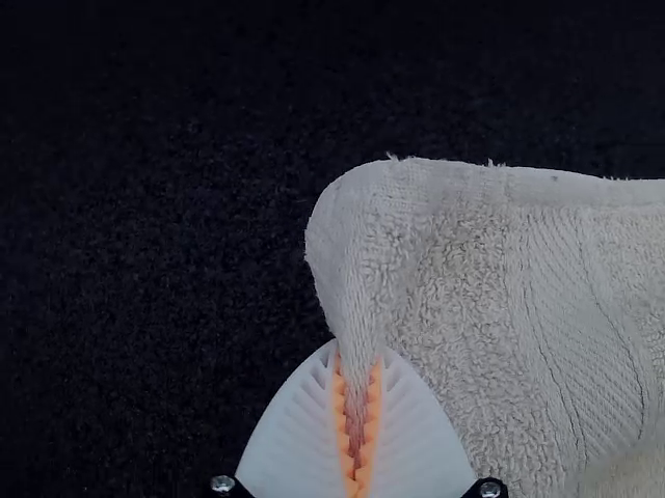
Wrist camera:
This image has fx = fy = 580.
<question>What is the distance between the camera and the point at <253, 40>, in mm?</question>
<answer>202 mm.</answer>
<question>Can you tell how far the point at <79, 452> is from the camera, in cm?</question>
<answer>14.9 cm.</answer>
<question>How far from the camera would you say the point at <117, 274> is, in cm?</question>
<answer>16.9 cm.</answer>
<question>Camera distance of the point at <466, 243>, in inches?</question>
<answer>5.9 in.</answer>
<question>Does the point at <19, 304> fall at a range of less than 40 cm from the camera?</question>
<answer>Yes.</answer>
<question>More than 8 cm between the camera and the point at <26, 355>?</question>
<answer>Yes.</answer>
